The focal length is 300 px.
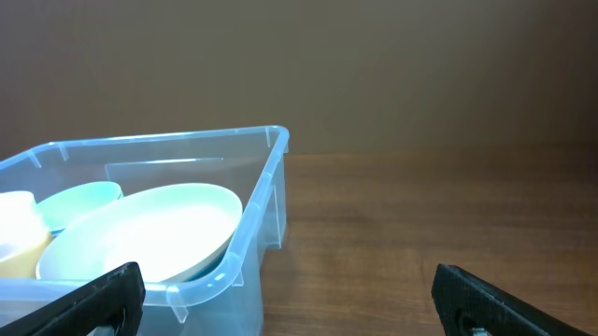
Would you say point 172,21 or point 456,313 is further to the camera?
point 172,21

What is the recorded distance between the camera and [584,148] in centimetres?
52.5

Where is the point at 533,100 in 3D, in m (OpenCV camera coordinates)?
(0.421, -0.118, 0.531)

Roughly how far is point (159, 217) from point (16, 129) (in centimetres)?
62.2

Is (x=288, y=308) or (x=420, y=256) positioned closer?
(x=288, y=308)

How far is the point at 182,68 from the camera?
59.6 centimetres

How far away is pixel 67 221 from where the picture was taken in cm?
42.3

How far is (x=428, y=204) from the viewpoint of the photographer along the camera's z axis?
17.06 inches

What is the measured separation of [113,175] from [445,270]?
1.613 ft

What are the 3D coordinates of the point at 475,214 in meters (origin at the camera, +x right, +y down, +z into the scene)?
(0.239, 0.063, 0.402)

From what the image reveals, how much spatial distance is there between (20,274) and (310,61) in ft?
1.617

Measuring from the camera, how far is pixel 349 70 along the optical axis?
21.70 inches

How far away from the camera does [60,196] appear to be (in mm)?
435

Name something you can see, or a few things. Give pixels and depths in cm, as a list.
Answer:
- green bowl [140, 232]: 38.4 cm
- plain brown wall [374, 64]: 54.1 cm

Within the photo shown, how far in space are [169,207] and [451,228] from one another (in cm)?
37.1

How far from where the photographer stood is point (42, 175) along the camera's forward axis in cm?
43.4

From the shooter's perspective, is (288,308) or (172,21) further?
(172,21)

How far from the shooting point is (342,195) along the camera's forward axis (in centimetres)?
48.3
